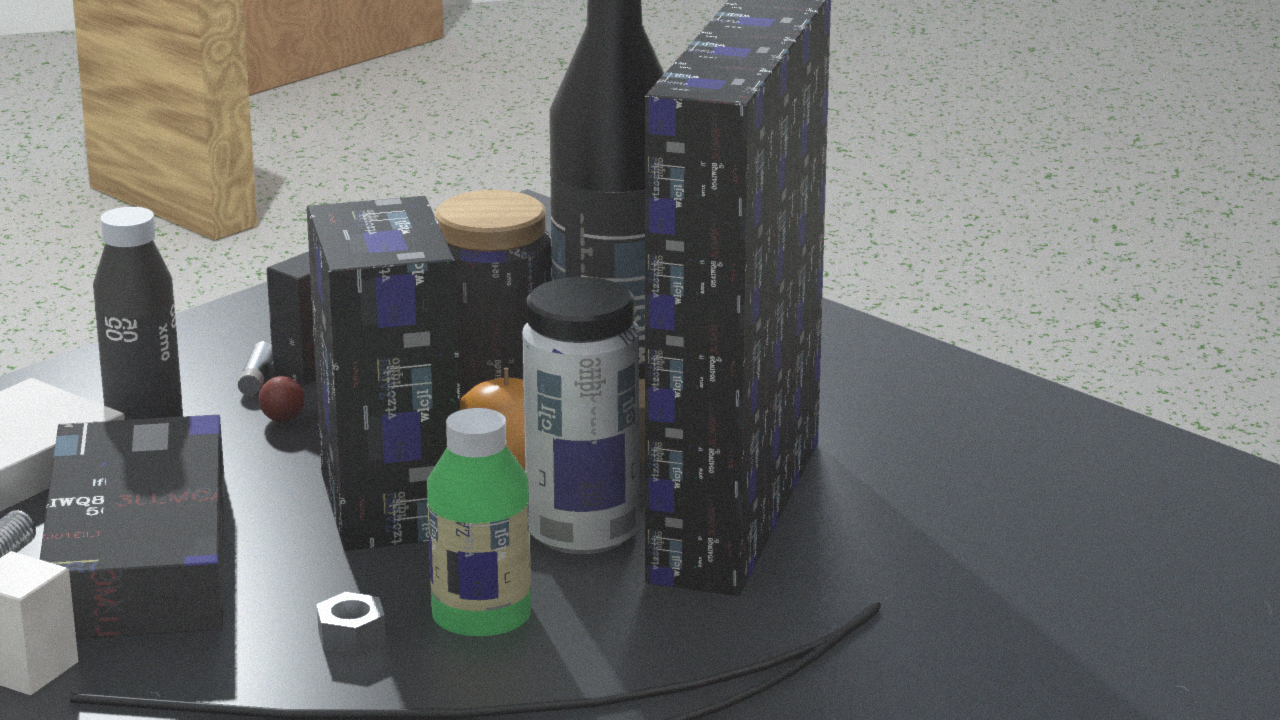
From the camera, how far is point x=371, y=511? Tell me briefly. The distance between the lens and point x=371, y=511 is 147 centimetres.
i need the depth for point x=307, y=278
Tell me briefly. The camera sees point x=307, y=278 at a depth of 164 centimetres.
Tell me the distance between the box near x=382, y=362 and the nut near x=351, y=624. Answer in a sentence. Going straight from the box near x=382, y=362 to the nut near x=351, y=624 covers 15 centimetres.
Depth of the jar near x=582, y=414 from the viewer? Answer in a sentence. The image puts the jar near x=582, y=414 at a depth of 143 centimetres.
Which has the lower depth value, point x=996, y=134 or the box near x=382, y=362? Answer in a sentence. Comparing point x=996, y=134 and the box near x=382, y=362, the smaller distance from the camera belongs to the box near x=382, y=362.
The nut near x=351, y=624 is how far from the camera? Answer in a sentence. The distance from the camera to the nut near x=351, y=624 is 137 centimetres.
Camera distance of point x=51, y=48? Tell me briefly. From the lens, point x=51, y=48 is about 478 centimetres away.
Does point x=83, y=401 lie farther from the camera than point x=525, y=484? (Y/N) Y.
